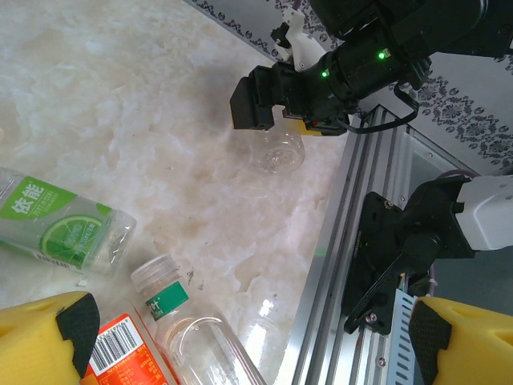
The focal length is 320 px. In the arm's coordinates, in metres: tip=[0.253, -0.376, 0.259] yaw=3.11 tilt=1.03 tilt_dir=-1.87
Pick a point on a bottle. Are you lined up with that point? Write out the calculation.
Bottle: at (70, 232)
Where the gripper would land if it went straight down: (154, 348)
Error right in the image ≈ -0.080 m
Error up in the image ≈ 0.080 m
Image right, in the arm's axes = (cos(yaw), sin(yaw)) = (cos(3.11), sin(3.11)) = (-1.000, 0.032)
Image up, in the arm's axes = (-sin(yaw), cos(yaw)) = (-0.032, -1.000)
Move = error right × image right + error up × image up = -0.080 × (-1.000, 0.032) + 0.080 × (-0.032, -1.000) = (0.077, -0.083) m
Target = tip + move = (0.253, -0.376) + (0.077, -0.083) = (0.330, -0.459) m
Distance to move = √(0.077² + (-0.083)²) = 0.113 m
Lined up (within 0.02 m)? 0.113 ≥ 0.02, so no
